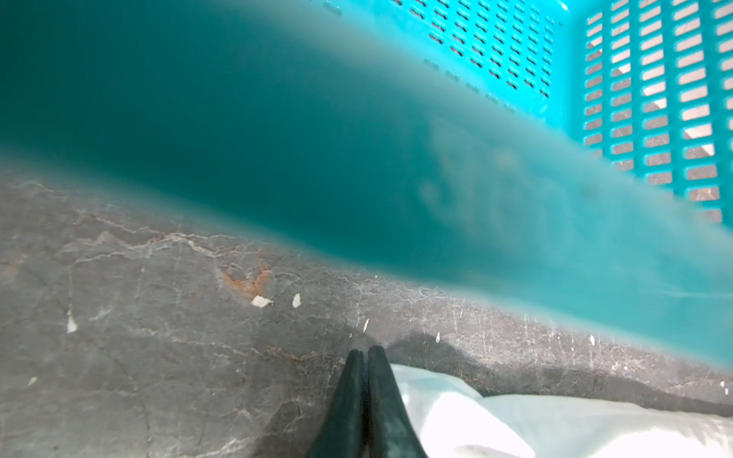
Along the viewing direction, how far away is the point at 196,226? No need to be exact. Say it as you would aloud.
ten centimetres
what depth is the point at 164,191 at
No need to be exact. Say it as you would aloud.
ten centimetres
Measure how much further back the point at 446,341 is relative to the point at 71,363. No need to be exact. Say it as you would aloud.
five centimetres
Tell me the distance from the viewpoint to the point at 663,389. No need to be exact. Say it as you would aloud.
nineteen centimetres
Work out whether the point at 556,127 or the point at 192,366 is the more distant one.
the point at 556,127
